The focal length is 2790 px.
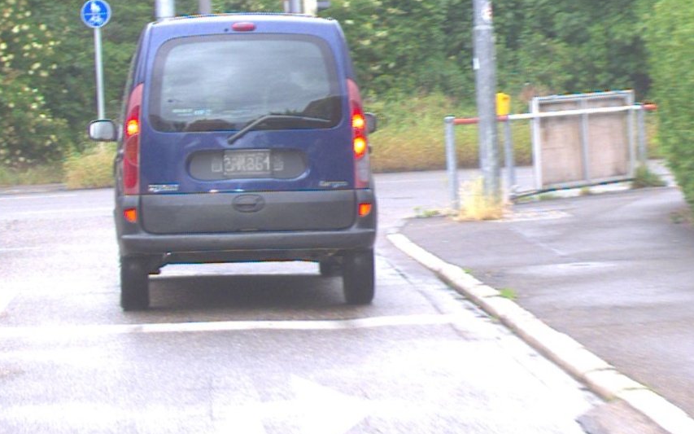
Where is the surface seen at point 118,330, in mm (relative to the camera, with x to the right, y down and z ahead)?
(-1347, 664, 16479)

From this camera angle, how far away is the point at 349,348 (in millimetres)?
15167

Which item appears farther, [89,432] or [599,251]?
[599,251]

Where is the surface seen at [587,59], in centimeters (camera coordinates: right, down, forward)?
(413, -267, 4770)

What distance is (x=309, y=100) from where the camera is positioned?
16.9m

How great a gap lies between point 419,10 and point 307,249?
109 ft

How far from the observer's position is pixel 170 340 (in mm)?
15698

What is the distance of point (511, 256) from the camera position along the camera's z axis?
21.2 meters

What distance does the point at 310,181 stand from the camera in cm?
1676

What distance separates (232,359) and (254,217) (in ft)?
7.87

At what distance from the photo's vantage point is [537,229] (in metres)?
23.5

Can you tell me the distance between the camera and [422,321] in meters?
16.5

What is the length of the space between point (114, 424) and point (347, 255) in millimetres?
5087

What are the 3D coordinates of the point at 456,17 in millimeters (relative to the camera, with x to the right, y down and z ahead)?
(1936, -3515, 49498)

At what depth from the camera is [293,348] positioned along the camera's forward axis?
49.9ft

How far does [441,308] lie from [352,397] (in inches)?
168

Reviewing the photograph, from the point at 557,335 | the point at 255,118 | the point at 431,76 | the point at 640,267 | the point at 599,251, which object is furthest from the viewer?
the point at 431,76

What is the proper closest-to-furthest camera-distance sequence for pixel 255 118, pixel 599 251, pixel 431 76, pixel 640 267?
pixel 255 118 → pixel 640 267 → pixel 599 251 → pixel 431 76

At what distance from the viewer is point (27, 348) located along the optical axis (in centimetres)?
1536

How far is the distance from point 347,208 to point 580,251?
459 centimetres

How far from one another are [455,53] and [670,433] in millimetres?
38950

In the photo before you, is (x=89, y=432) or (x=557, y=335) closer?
(x=89, y=432)

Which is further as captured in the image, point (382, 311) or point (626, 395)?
point (382, 311)
